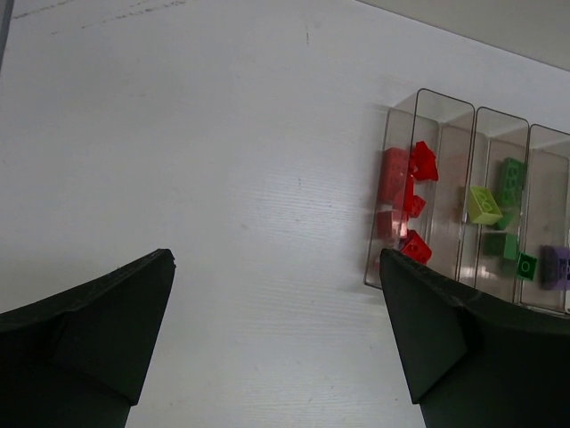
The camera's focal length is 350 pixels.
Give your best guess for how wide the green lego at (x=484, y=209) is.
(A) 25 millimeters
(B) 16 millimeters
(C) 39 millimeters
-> (C)
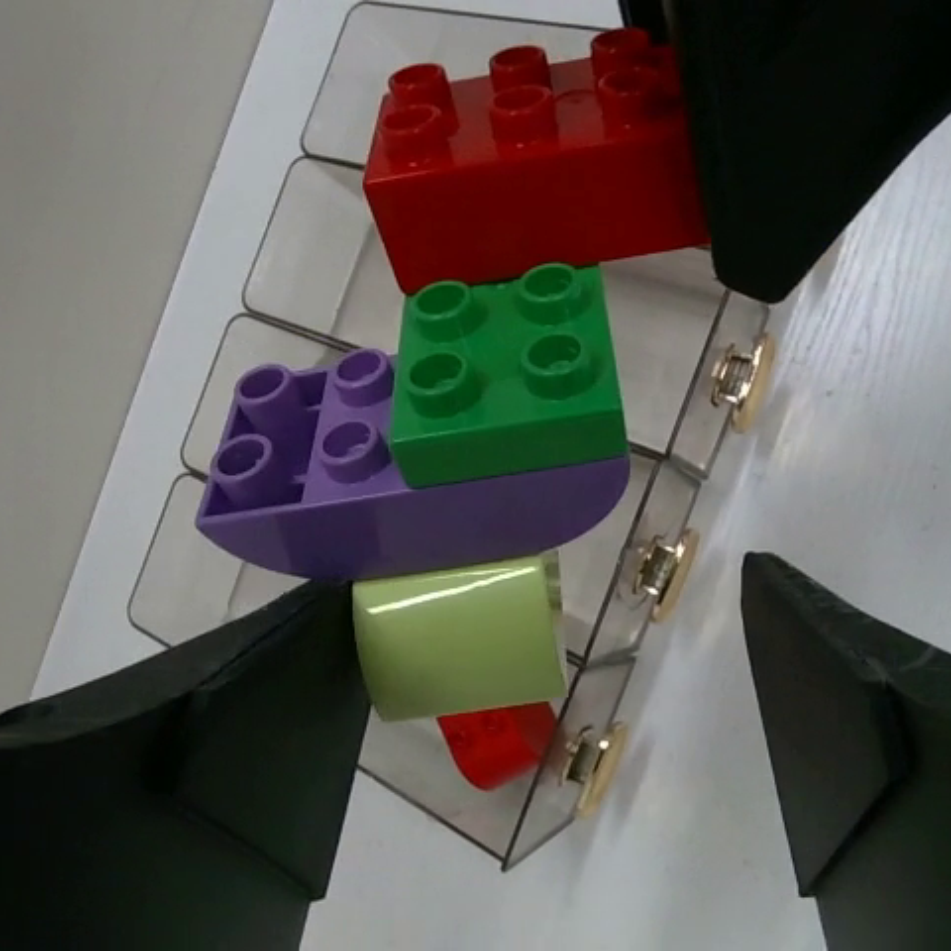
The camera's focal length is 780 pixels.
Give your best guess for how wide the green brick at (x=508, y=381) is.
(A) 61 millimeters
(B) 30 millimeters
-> (B)
